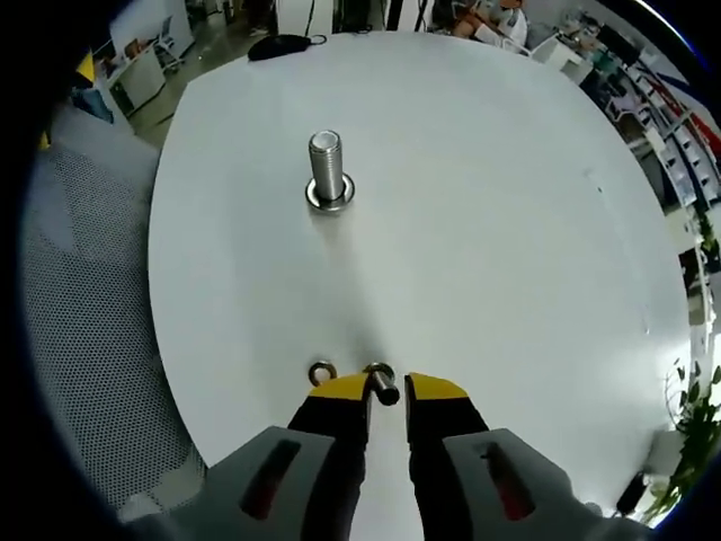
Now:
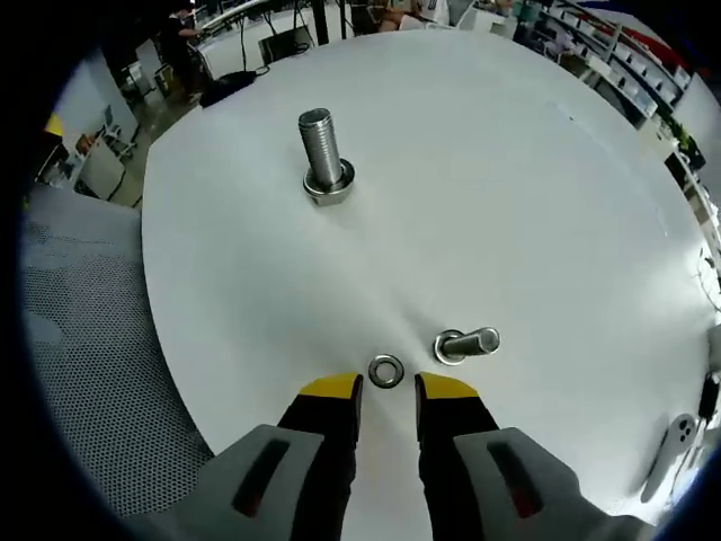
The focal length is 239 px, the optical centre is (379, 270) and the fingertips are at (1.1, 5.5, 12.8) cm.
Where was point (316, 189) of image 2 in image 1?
[315, 201]
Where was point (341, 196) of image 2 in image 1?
[338, 212]
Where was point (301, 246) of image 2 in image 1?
[290, 247]
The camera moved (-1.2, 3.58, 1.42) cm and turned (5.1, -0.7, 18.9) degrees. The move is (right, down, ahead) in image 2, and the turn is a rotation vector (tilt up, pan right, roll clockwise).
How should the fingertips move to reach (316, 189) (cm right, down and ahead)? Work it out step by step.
Match in image 1: (315, 201)
Lens distortion: small
Without the rotation = (315, 201) rotated by (-5.1, 0.7, -18.9) degrees = (304, 247)
Shift in y = 247 - 189 = 58 px
Pixels from centre = 247 - 270 = -23 px
Depth = (focal length * move down - pixels from centre * move ahead) / shift = (239 * 3.58 - (-23) * 1.42) / 58 = (855.62 - (-32.66)) / 58 = 888.28 / 58 = 15.3 cm
Right of the camera ~ -4.3 cm
Down from the camera ~ -5.5 cm
From the fingertips = (right, down, depth) - fingertips = (-4.3, -5.5, 15.3) - (1.1, 5.5, 12.8) = (-5.4, -11.0, 2.5) cm
Would closing now pinch that exact spot? no
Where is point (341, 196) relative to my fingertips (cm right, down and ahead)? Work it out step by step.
Match in image 1: (338, 212)
Lens distortion: small
Without the rotation = (338, 212) rotated by (-5.1, 0.7, -18.9) degrees = (329, 249)
Shift in y = 249 - 196 = 53 px
Pixels from centre = 249 - 270 = -21 px
Depth = (focal length * move down - pixels from centre * move ahead) / shift = (239 * 3.58 - (-21) * 1.42) / 53 = (855.62 - (-29.82)) / 53 = 885.44 / 53 = 16.7 cm
Right of the camera = (x - centre x) * depth / focal length = (341 - 379) * 16.7 / 239 = -2.7 cm
Down from the camera = (y - centre y) * depth / focal length = (196 - 270) * 16.7 / 239 = -5.2 cm
From the fingertips = (right, down, depth) - fingertips = (-2.7, -5.2, 16.7) - (1.1, 5.5, 12.8) = (-3.8, -10.7, 3.9) cm
Would closing now pinch that exact spot? no
